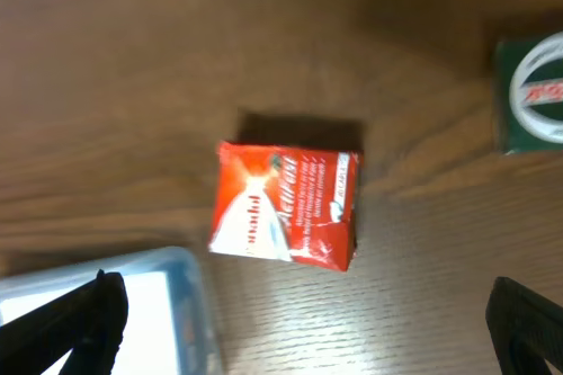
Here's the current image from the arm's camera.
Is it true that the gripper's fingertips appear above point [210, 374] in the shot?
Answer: Yes.
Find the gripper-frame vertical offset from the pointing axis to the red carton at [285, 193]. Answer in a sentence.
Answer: Shift 0.030 m down.
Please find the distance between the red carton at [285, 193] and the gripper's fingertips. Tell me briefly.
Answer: About 0.122 m from the red carton at [285, 193].
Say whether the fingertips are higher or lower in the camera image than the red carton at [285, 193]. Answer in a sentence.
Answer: The fingertips are lower in the camera image.
